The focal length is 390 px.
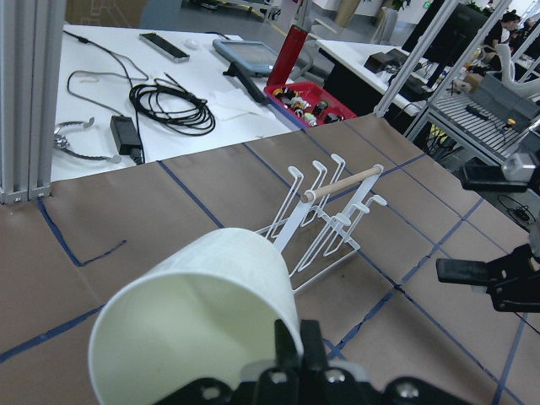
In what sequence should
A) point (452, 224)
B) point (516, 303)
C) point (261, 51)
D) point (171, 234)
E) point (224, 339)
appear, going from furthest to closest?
point (261, 51) > point (452, 224) > point (171, 234) > point (516, 303) > point (224, 339)

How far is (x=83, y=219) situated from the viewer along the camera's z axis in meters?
0.59

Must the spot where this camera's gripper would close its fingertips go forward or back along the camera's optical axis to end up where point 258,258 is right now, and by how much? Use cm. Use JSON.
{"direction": "forward", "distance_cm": 2.0}

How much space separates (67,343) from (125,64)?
899mm

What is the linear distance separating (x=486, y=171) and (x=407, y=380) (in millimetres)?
454

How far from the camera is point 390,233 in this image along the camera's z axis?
0.91 m

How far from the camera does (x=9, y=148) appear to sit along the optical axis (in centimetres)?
49.4

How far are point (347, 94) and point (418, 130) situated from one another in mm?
462

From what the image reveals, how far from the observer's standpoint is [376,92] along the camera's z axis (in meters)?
2.05

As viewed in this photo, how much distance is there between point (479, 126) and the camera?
1900 mm

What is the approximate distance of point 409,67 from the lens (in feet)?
4.23

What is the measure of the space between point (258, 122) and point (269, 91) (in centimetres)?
18.9

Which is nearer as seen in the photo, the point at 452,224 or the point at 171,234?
the point at 171,234

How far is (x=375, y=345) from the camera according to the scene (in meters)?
0.65

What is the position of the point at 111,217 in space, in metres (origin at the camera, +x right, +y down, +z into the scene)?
(-0.253, 0.021, 0.619)

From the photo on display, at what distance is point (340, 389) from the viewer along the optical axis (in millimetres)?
108

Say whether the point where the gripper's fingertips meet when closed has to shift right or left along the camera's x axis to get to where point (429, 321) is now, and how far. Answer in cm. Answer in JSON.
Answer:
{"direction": "right", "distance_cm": 28.6}

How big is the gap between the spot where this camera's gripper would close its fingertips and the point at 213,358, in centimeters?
6.6

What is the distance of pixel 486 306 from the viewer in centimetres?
85.1

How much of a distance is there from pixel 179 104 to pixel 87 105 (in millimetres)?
244

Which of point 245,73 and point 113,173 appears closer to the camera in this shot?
point 113,173

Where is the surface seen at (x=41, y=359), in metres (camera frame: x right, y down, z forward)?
(-0.257, 0.174, 0.435)

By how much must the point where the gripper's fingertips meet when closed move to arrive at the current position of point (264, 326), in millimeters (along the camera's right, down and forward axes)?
(-17, 9, 53)

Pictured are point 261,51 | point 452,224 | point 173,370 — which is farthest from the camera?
point 261,51

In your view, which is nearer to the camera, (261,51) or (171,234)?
(171,234)

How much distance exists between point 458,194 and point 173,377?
4.007 feet

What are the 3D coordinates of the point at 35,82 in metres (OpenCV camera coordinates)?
(-0.279, -0.144, 0.461)
